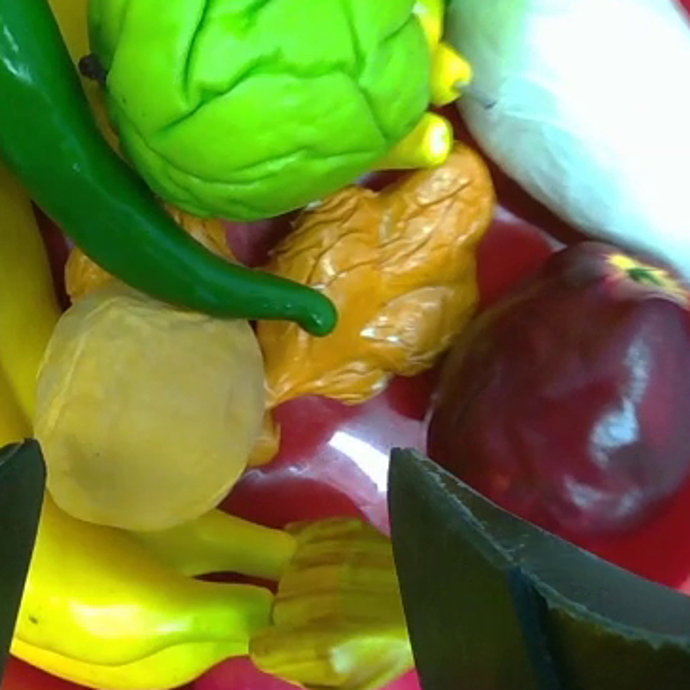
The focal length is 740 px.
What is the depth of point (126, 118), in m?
0.139
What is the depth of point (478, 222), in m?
0.220
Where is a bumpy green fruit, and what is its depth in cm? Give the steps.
Pixel: (254, 35)
Edges: (109, 73), (411, 9)
Size in the image = √((411 − 109)² + (73 − 9)²) = 309 px
Real size ≈ 5.8 cm
Distance from the camera = focal length × real size ÷ size in the image = 740 × 5.8 ÷ 309 = 13.9 cm
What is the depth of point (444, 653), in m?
0.108
